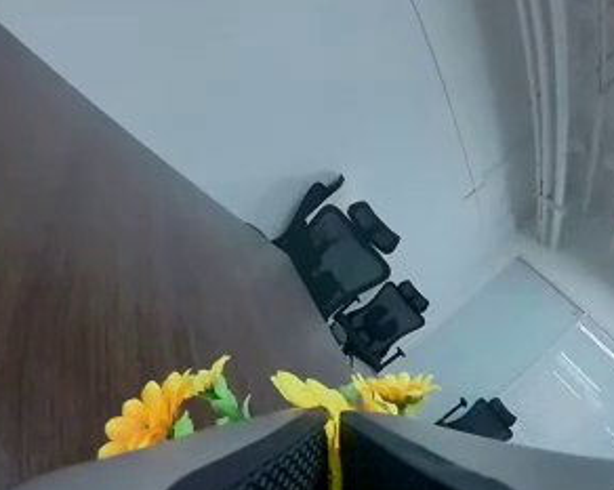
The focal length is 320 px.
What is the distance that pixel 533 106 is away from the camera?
192.3 cm

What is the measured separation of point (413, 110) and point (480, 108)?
27.59 inches

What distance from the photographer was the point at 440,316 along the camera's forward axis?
3.458 meters

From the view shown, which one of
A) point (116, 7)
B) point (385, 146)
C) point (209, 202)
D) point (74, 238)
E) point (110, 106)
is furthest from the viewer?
point (385, 146)

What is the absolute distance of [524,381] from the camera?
105.69 inches

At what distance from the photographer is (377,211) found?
2343mm

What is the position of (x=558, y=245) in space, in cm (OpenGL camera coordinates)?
(293.3, 0.3, -304.9)

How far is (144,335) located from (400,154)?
215.0 cm

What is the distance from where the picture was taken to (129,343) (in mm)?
244

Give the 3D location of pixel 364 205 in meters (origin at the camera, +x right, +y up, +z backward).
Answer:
(0.310, 0.217, -1.675)

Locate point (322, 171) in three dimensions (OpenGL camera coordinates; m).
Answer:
(0.096, 0.469, -1.976)

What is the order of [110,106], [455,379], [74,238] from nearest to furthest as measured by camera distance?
[74,238], [110,106], [455,379]

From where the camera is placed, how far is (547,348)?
269.5 centimetres

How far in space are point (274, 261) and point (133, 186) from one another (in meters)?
0.393

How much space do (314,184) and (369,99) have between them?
617 millimetres

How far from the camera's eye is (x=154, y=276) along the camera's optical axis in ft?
1.113

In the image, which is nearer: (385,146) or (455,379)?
(385,146)

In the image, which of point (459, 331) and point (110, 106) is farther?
point (459, 331)

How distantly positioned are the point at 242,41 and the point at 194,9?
0.885 ft

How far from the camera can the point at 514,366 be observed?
2805 millimetres

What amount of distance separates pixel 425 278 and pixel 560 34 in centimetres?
244.5

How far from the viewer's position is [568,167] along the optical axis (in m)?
2.768

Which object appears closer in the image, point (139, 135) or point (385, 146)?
point (139, 135)
